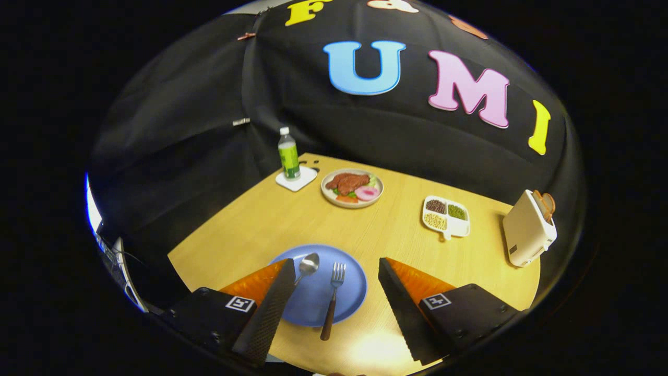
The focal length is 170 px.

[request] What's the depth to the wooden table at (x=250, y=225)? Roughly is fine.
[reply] 42 cm
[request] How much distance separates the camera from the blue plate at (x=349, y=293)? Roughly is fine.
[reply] 26 cm
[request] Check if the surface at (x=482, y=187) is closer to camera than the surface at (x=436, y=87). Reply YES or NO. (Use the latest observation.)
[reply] NO
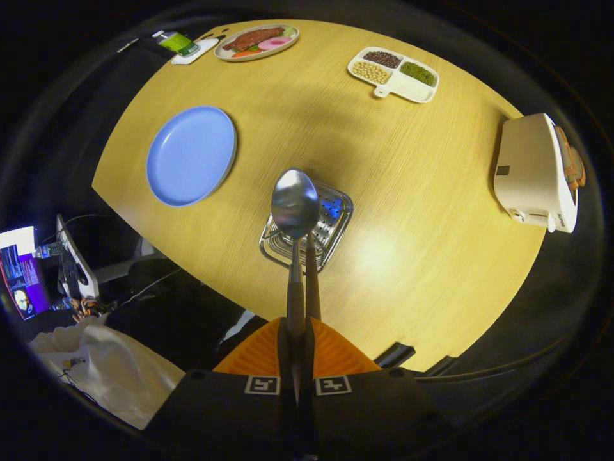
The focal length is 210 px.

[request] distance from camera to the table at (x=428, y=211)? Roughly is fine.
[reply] 27 cm
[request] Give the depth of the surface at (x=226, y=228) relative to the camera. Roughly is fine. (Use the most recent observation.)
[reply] 32 cm
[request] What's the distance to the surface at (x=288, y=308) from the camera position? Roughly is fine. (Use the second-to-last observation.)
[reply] 23 cm
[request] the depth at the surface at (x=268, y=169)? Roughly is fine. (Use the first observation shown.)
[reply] 101 cm
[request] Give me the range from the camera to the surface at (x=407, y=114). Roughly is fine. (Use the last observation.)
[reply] 26 cm
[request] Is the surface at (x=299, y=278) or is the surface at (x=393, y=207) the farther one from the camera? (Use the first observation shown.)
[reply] the surface at (x=393, y=207)
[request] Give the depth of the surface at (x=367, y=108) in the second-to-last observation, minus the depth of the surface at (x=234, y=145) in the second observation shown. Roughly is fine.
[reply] 32 cm
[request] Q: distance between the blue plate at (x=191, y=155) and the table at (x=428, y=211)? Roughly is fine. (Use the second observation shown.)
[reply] 40 cm
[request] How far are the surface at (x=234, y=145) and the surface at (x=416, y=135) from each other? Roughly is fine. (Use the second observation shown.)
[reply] 28 cm
